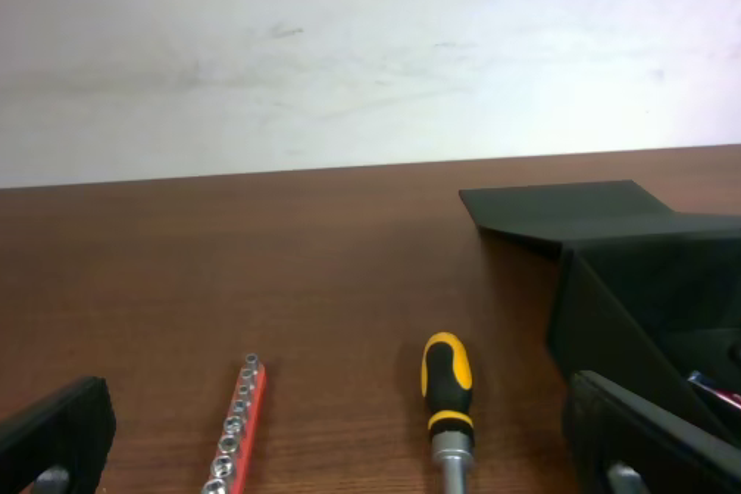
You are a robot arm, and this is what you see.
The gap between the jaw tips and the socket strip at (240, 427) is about 19.5 cm.
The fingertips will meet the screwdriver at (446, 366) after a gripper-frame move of 6.4 cm to the right, 12.8 cm down and 15.2 cm forward.
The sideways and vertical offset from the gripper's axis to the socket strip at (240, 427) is 5.6 cm to the left and 14.4 cm down.
